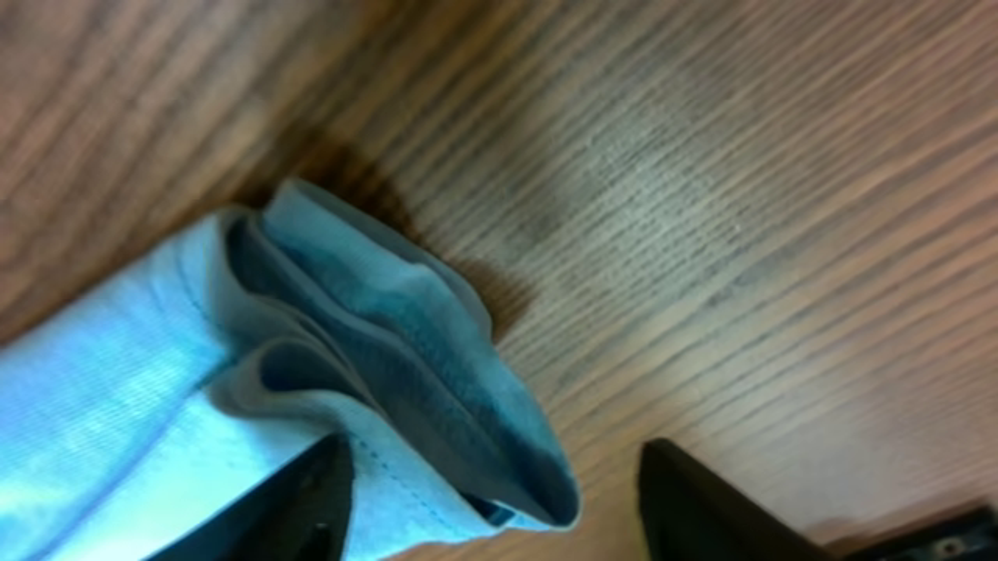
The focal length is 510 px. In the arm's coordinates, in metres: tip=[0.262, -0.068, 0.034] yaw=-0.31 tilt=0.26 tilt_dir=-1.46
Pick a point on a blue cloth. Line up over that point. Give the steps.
Blue cloth: at (286, 332)
Where the gripper would land: (482, 360)
Gap right in the image: about -0.039 m
Gap up in the image: about 0.015 m
Image right, in the arm's axes = (cos(yaw), sin(yaw)) = (cos(-0.31), sin(-0.31)) = (0.952, -0.305)
Image up, in the arm's axes = (-sin(yaw), cos(yaw)) = (0.305, 0.952)
Move = gap right * image right + gap up * image up = -0.039 * (0.952, -0.305) + 0.015 * (0.305, 0.952) = (-0.033, 0.026) m
New position = tip + move = (0.262, -0.068) + (-0.033, 0.026) = (0.229, -0.042) m
Length of the move = sqrt((-0.033)^2 + 0.026^2) = 0.042 m
Lined up to begin with (within 0.02 m)? 0.042 >= 0.02, so no
